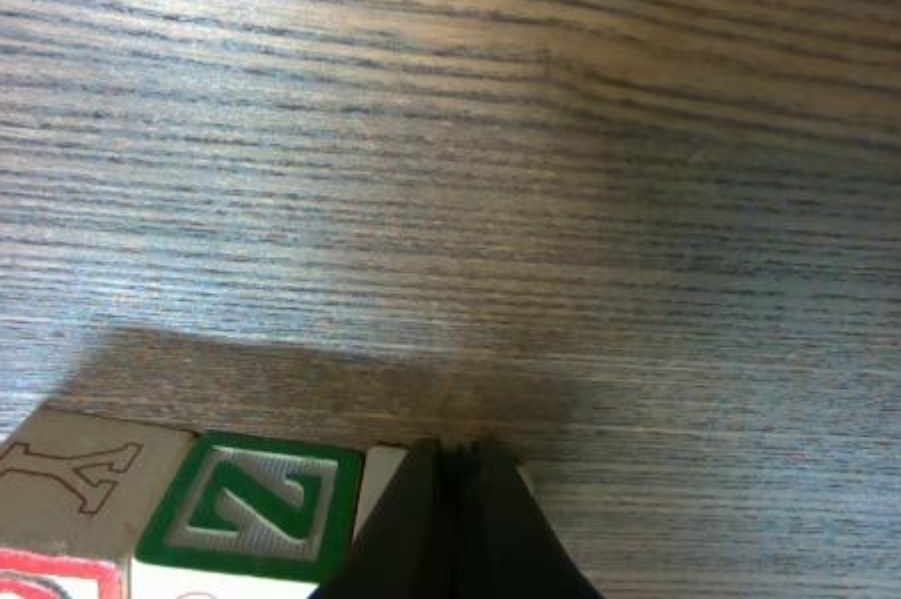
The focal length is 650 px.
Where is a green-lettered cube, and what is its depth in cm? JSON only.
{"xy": [248, 532], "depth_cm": 9.7}
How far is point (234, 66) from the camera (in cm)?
9.6
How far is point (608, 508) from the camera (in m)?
0.13
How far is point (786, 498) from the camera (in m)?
0.13
